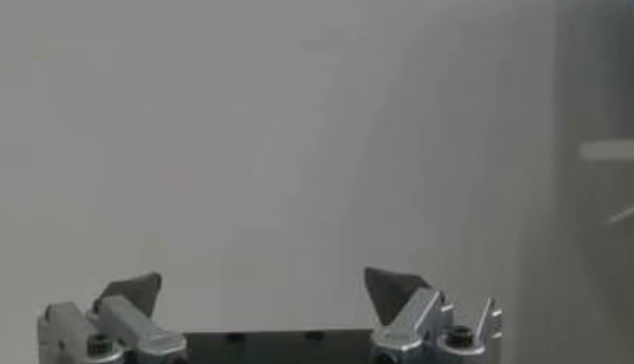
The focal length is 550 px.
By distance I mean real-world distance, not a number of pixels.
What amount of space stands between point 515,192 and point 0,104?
0.579 meters

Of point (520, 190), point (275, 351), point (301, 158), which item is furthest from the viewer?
point (520, 190)

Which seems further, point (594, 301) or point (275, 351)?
point (594, 301)

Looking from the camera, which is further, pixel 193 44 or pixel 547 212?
pixel 547 212

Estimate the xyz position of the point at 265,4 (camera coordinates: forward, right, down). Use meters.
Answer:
(0.587, -0.056, -0.191)

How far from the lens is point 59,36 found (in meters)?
0.516

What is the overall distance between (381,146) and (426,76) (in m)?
0.100

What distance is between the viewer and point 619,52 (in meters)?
0.743

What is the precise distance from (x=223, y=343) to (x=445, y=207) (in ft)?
1.724

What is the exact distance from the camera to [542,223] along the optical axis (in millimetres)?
703

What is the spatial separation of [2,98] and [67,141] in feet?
0.244

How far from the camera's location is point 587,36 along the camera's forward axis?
0.726m

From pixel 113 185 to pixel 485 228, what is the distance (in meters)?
0.426

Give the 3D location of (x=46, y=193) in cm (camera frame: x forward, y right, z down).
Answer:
(51.4, -26.6, 1.2)

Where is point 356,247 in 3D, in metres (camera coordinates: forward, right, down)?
(0.620, 0.041, 0.071)

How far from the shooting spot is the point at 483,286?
0.672 metres

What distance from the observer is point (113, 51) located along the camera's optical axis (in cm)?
53.3

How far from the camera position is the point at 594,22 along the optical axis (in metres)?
0.730

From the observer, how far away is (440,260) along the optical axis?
0.653 m

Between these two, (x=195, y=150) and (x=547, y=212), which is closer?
(x=195, y=150)

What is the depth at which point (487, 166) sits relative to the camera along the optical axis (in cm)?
67.9

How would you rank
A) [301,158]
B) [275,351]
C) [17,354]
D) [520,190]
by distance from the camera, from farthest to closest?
1. [520,190]
2. [301,158]
3. [17,354]
4. [275,351]

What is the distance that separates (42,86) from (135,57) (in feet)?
0.311
